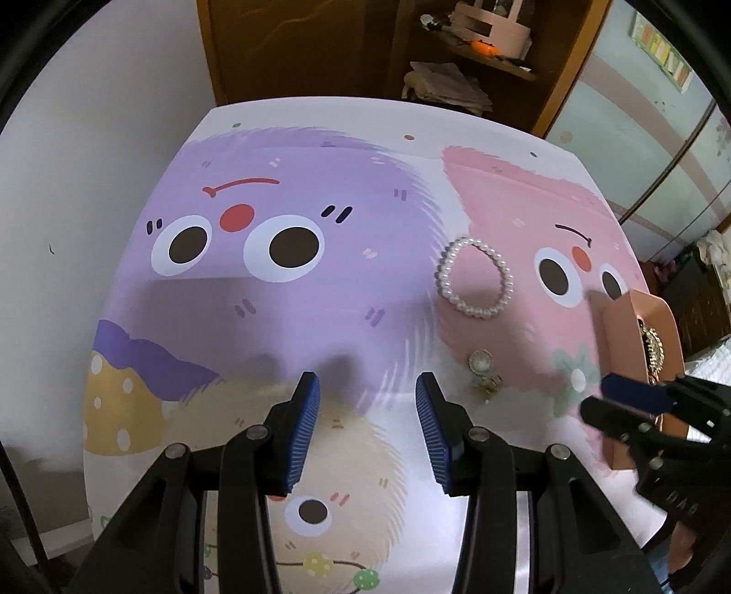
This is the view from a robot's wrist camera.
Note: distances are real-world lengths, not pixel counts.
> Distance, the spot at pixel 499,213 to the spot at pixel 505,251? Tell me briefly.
Best guess: 5.2 centimeters.
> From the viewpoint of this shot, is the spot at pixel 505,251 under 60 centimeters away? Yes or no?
Yes.
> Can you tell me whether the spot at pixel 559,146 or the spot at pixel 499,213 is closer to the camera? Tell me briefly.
The spot at pixel 499,213 sits closer.
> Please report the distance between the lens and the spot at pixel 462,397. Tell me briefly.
About 18.0 centimeters.
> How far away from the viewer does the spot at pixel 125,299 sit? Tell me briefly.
About 18.4 centimeters.
